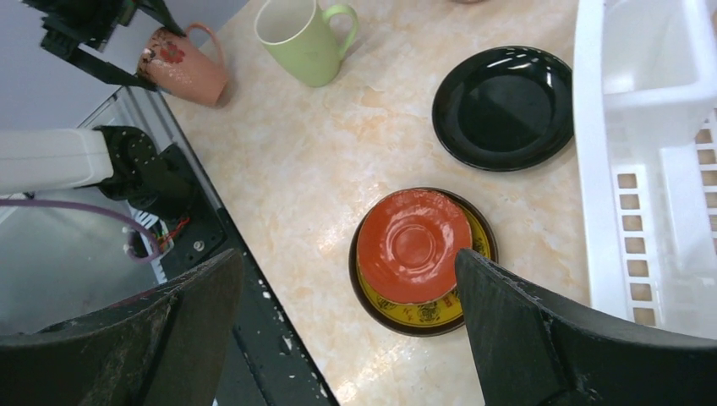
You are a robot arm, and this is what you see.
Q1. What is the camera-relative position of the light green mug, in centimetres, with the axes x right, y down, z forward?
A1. (-4.8, -18.2, 44.8)

